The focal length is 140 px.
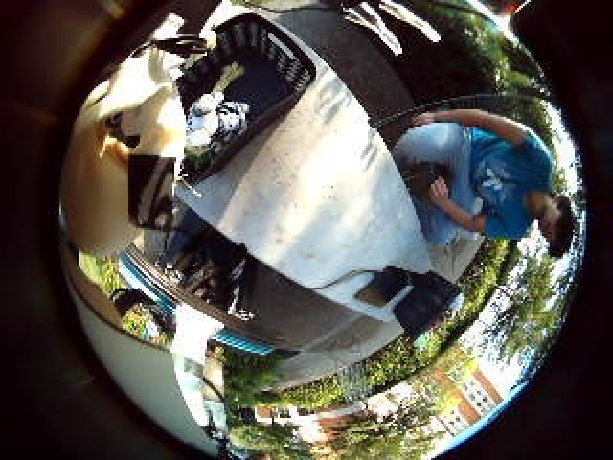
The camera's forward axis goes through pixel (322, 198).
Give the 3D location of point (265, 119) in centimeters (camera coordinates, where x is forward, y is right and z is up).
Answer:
(24.2, -10.8, 18.2)

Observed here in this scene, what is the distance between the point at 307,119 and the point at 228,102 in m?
0.210

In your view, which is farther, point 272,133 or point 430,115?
point 430,115

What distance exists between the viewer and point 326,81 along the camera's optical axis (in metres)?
0.334

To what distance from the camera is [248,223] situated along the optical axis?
0.413 meters

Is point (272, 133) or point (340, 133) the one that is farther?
point (340, 133)

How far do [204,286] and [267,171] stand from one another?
545 mm

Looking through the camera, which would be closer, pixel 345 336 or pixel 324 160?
pixel 324 160

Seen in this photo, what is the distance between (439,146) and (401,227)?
1.250 ft

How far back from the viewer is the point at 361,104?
0.844m

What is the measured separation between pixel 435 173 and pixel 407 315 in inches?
36.97

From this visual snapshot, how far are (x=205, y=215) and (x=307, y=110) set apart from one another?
432 millimetres

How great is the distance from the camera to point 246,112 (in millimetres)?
290

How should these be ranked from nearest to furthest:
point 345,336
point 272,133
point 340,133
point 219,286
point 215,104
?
point 215,104 → point 272,133 → point 340,133 → point 219,286 → point 345,336

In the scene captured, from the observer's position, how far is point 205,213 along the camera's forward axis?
0.366 m

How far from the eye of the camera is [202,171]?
0.286 meters

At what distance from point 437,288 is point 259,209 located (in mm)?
1155

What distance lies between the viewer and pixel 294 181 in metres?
0.408

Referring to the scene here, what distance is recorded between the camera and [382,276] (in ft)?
2.198

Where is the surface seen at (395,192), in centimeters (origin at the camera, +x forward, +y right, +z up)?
(53.7, 30.5, 8.0)

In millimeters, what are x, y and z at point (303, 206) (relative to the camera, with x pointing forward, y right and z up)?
(442, -51, 19)

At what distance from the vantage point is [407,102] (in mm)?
913

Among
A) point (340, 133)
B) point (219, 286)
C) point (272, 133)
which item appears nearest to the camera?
point (272, 133)
